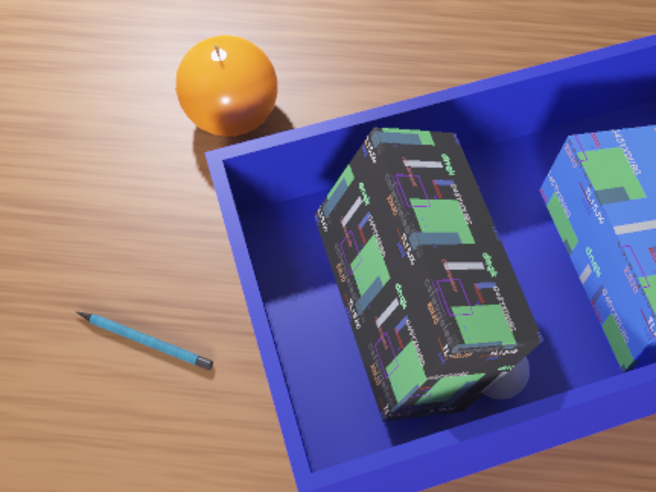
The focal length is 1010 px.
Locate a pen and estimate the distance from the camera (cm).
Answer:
[148,340], 73.9 cm

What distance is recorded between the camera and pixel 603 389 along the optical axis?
61.8 cm

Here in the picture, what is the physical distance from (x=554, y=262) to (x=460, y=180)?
0.408ft

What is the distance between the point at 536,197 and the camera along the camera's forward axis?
0.78 meters

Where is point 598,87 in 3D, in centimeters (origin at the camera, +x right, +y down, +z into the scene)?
(21.2, -12.4, 77.7)

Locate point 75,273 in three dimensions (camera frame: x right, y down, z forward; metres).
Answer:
(-0.187, 0.021, 0.780)

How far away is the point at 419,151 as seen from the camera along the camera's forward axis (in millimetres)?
670

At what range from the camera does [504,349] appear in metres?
0.61

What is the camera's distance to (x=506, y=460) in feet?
2.21

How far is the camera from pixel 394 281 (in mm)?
644

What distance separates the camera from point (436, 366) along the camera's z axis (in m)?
0.60

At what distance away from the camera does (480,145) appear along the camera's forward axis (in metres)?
0.80
